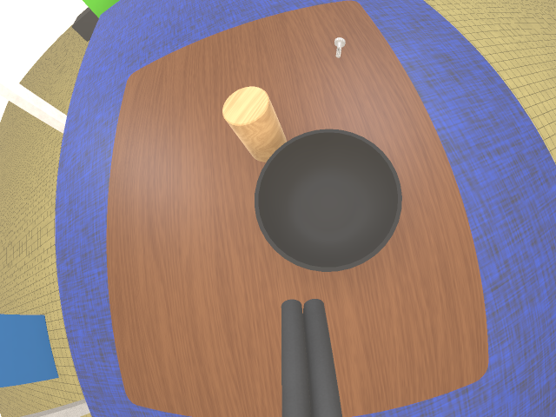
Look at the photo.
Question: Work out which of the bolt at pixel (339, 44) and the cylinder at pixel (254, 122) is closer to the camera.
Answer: cylinder

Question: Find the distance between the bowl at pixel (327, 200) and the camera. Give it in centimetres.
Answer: 19.8

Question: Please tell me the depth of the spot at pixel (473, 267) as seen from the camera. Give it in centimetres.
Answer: 16.1

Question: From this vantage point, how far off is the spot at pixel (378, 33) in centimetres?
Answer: 23.5

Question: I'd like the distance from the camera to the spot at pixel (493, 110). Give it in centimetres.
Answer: 18.4

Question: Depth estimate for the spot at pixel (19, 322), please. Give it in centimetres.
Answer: 87.0

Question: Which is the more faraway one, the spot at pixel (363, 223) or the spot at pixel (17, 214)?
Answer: spot at pixel (17, 214)

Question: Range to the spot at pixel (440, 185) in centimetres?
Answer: 18.3

